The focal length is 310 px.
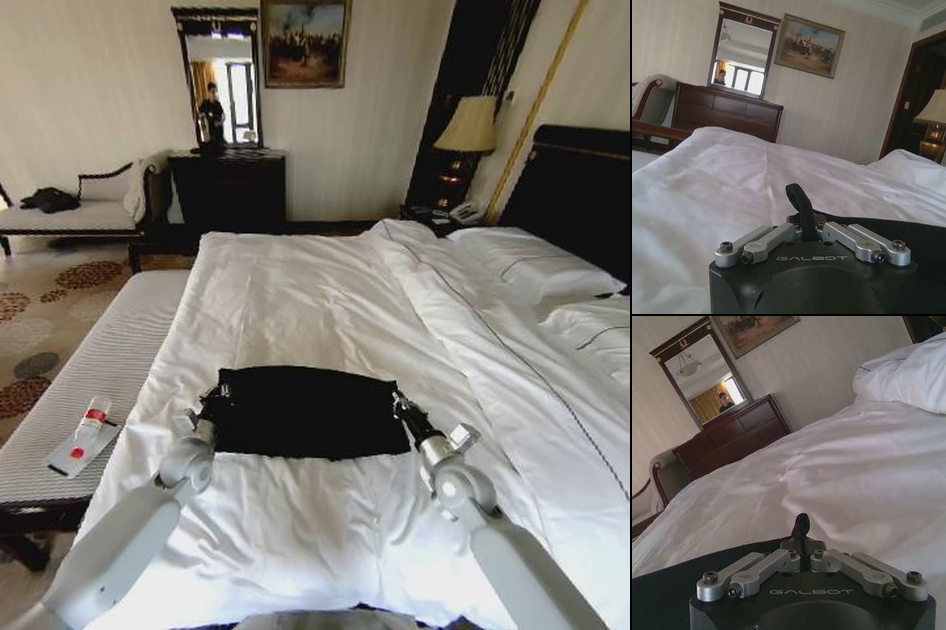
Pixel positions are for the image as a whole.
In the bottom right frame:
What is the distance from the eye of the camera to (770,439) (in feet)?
10.004

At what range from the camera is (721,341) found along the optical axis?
3.252 metres

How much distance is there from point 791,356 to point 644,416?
1.808 m

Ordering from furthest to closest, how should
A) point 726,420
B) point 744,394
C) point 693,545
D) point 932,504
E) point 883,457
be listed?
1. point 744,394
2. point 726,420
3. point 693,545
4. point 883,457
5. point 932,504

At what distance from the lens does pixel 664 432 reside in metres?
3.534

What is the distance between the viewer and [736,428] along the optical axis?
303.0 cm

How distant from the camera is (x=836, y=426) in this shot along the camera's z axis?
99.6 cm

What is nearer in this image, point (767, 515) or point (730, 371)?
point (767, 515)

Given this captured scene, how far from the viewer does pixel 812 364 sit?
3.315 meters

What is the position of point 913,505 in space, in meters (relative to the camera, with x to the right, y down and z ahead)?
(0.154, 0.040, 0.378)

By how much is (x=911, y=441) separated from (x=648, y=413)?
352.7 cm

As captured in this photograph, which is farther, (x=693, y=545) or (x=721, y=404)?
(x=721, y=404)

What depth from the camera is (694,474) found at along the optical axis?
3158mm

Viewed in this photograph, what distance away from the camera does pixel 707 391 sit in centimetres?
337.1

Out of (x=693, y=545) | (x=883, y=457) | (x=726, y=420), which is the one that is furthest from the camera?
(x=726, y=420)

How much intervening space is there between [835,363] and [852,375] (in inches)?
8.56

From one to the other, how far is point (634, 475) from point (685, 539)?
3367 millimetres

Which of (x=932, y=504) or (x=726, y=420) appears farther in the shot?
(x=726, y=420)

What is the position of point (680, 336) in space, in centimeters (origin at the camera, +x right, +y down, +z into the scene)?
(-113.8, -143.4, 318.3)

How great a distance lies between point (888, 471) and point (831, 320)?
316.3 centimetres

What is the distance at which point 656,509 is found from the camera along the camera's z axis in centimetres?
309.2

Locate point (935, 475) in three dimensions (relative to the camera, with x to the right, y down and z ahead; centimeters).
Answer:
(19.3, 0.4, 40.2)

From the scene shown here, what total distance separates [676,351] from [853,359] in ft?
6.210
